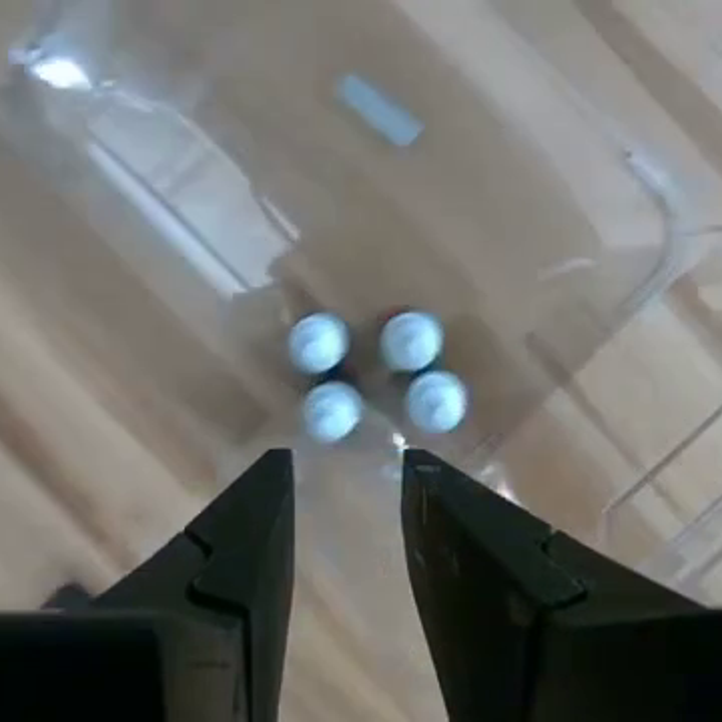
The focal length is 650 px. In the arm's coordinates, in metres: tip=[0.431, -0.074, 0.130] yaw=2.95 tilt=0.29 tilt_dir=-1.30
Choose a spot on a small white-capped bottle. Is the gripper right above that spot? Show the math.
Small white-capped bottle: at (438, 392)
Where the gripper would land: (369, 378)
Gap right in the image ≈ 0.022 m
Gap up in the image ≈ 0.000 m
Image right, in the arm's axes = (cos(yaw), sin(yaw)) = (cos(2.95), sin(2.95)) = (-0.982, 0.190)
Image up, in the arm's axes = (-sin(yaw), cos(yaw)) = (-0.190, -0.982)
Move = gap right · image right + gap up · image up = 0.022 · (-0.982, 0.190) + 0.000 · (-0.190, -0.982) = (-0.022, 0.004) m
New position = tip + move = (0.431, -0.074) + (-0.022, 0.004) = (0.409, -0.070) m
Length of the move = √((-0.022)² + 0.004²) = 0.022 m
Lined up (within 0.02 m)? 0.022 ≥ 0.02, so no
